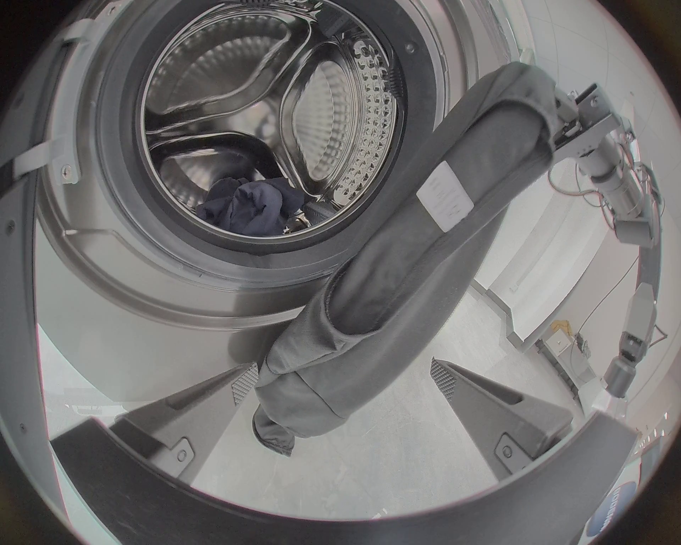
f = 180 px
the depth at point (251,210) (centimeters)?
~24.5 cm
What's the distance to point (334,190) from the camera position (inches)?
~18.4 in
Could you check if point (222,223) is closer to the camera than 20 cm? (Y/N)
N
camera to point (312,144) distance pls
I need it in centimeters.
~37.8 cm
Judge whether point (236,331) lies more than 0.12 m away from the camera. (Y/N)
Y
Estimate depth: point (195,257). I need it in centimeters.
~13.2 cm
